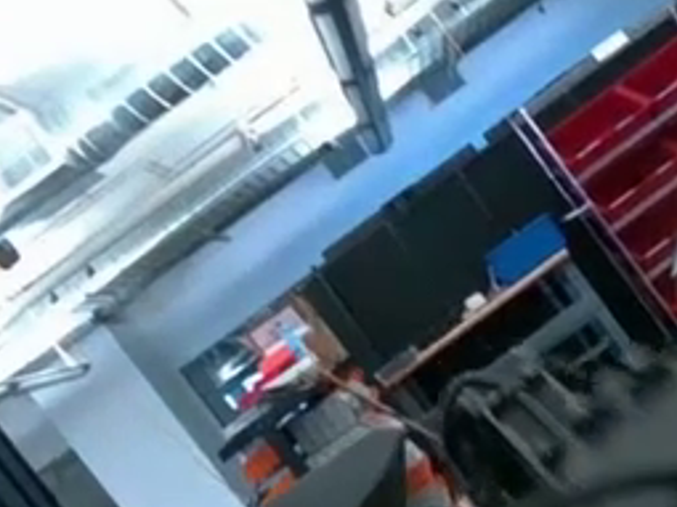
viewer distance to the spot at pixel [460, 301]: 4.28 m.
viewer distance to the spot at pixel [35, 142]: 4.06 m.
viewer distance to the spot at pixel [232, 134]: 4.57 m.
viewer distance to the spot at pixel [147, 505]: 4.80 m.
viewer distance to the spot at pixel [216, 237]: 4.86 m.
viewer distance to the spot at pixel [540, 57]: 4.56 m.
